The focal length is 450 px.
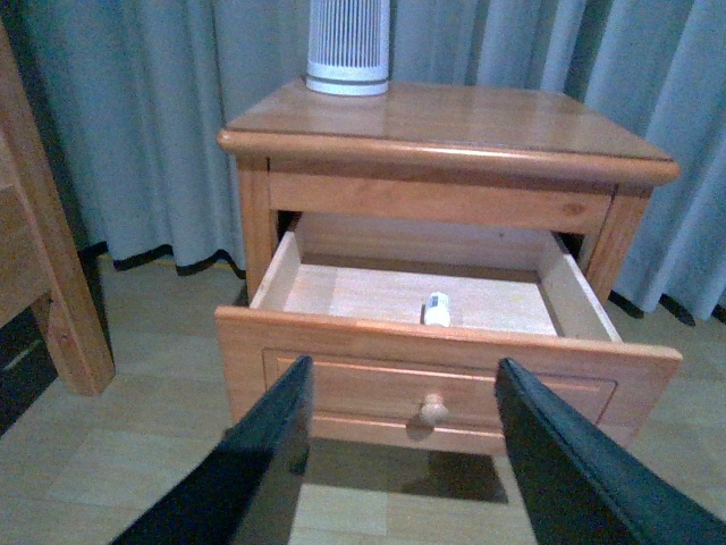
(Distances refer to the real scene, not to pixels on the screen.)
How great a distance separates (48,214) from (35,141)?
0.09 meters

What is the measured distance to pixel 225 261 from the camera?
3.799ft

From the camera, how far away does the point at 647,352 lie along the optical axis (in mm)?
346

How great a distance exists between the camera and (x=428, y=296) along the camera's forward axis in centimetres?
55.9

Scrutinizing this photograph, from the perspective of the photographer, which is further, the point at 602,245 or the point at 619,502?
the point at 602,245

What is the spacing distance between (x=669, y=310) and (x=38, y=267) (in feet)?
4.16

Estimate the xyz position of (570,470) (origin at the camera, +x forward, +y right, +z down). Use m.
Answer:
(0.071, 0.033, 0.030)

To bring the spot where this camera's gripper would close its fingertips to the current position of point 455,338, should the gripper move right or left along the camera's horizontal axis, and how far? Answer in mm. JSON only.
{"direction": "right", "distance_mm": 64}

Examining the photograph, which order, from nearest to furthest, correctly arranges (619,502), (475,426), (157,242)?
(619,502), (475,426), (157,242)

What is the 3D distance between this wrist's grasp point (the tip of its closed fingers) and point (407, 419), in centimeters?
31.9

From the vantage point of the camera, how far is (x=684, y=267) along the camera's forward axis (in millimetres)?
989

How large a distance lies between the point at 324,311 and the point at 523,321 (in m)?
0.23

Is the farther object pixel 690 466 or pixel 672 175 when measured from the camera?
pixel 690 466

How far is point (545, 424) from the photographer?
78 millimetres

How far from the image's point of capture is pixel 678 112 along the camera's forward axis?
0.80 m

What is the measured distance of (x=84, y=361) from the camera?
71.9 centimetres

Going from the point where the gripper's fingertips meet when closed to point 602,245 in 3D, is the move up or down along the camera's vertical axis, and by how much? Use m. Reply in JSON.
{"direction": "up", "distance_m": 0.058}

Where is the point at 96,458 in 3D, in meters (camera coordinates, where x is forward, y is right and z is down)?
(0.662, -0.392, 0.264)

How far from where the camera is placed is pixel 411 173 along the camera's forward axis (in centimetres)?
47.4

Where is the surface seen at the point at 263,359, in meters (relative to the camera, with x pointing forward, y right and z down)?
(0.380, -0.083, 0.067)

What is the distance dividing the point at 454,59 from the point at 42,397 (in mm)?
917

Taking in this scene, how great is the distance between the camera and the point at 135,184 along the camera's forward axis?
3.247 feet

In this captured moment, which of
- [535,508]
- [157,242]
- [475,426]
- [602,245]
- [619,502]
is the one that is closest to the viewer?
[619,502]

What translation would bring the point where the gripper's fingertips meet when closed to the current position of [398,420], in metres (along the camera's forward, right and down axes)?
(0.301, 0.023, 0.105)

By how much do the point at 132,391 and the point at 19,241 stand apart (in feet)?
1.02

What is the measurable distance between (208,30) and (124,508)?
0.79 m
